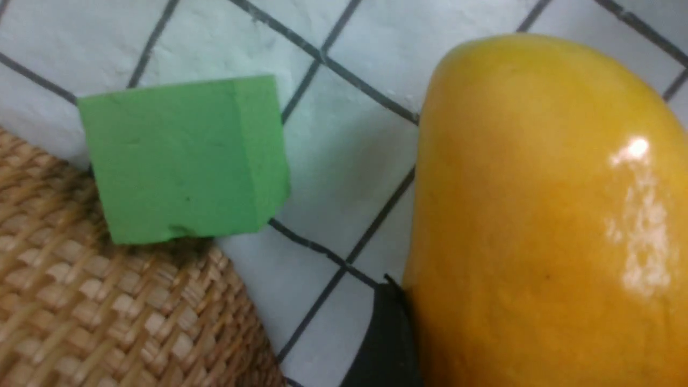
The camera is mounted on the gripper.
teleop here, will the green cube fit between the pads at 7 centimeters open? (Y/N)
Y
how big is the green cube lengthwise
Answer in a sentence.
Measured along its longest side, the green cube is about 4.5 centimeters.
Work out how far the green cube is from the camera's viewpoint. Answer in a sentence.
The camera sees the green cube at a depth of 10.0 centimeters.
